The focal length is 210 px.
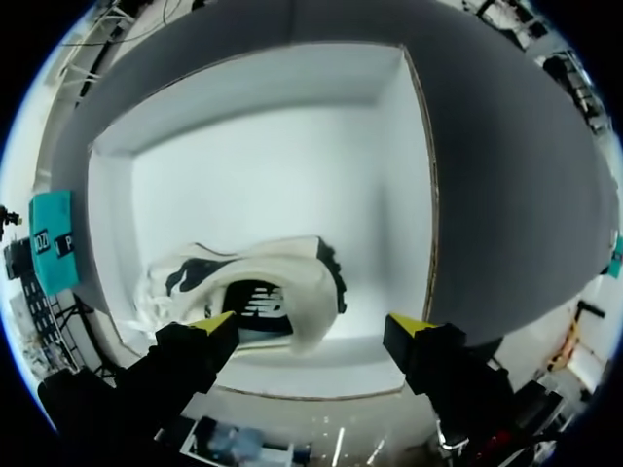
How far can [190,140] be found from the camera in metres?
0.22

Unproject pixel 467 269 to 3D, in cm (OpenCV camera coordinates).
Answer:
(20.5, 4.0, 21.2)

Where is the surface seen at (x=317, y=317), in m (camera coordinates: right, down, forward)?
(0.004, 0.057, 0.140)

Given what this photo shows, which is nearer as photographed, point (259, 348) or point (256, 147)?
point (259, 348)

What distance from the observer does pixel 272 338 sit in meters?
0.16

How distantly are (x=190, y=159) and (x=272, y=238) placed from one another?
15.5 cm

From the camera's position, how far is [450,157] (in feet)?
0.64

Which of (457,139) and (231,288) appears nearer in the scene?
(231,288)

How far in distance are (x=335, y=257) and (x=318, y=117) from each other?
0.523 feet

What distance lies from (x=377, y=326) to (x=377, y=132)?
230 millimetres

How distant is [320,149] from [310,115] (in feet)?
0.15

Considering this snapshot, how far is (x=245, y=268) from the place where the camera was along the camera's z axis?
0.498ft

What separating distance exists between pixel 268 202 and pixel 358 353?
19.5 centimetres

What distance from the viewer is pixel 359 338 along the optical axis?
0.23 meters

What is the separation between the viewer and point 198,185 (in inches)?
8.85

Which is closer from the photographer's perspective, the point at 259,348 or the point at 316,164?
the point at 259,348

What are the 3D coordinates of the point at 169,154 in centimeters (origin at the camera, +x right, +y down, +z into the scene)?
(-20.1, -11.9, 22.1)

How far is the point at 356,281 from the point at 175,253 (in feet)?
0.76

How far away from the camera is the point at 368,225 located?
0.709 ft

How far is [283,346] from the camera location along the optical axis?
146 millimetres

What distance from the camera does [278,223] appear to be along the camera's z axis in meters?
0.22
